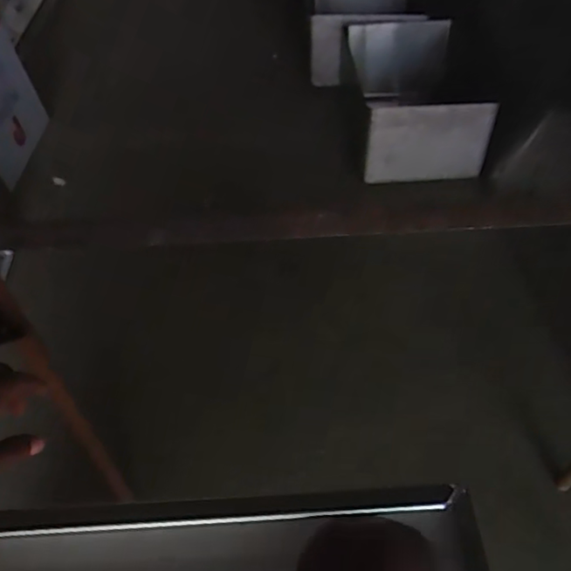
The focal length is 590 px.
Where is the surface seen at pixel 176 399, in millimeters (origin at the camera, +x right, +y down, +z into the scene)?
(-308, 323, 1668)

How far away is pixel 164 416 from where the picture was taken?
166.0 cm

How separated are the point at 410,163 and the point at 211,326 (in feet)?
2.56

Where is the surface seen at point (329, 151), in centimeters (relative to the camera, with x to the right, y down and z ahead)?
(14.6, -44.4, 195.2)

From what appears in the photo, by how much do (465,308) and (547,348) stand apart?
21.4 cm

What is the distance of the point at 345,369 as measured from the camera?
1573 millimetres

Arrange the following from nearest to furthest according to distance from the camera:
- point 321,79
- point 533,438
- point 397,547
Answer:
point 397,547, point 533,438, point 321,79

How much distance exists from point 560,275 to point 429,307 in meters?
0.32

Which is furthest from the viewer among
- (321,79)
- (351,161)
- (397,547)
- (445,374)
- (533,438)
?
(321,79)

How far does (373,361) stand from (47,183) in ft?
4.00

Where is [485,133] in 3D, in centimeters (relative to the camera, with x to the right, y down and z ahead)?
(57.0, -43.3, 167.4)

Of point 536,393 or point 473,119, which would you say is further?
point 473,119

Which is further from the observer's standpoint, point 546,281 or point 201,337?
point 201,337

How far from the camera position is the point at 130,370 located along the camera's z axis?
1.73m

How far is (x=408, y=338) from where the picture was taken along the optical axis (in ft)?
5.01

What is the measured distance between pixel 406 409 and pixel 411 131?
785 mm

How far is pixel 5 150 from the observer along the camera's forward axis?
1948 millimetres

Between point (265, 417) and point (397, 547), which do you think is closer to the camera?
point (397, 547)

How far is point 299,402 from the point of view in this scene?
1613 mm

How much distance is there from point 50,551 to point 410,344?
1.20 m

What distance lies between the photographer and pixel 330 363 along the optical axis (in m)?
1.59

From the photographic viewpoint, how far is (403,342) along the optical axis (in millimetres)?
1529

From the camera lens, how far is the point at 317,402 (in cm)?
159.1
